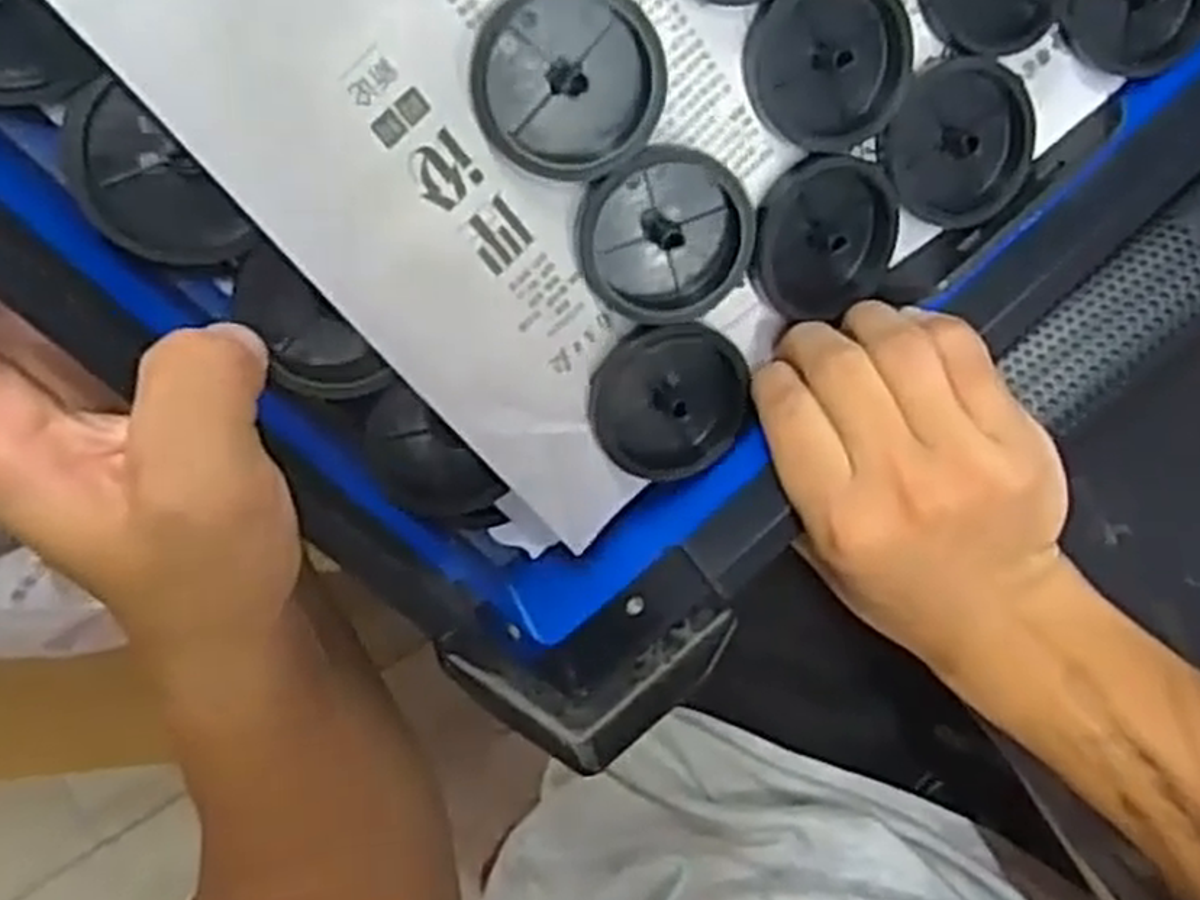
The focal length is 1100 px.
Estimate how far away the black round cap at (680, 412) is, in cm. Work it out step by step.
Endpoints: (587, 404), (753, 405)
Real size: about 5.4 cm
Apparent size = sqrt((753 - 587)^2 + (405 - 404)^2) = 166 px
Distance = focal length * real size / apparent size = 1100 * 5.4 / 166 = 35.8 cm
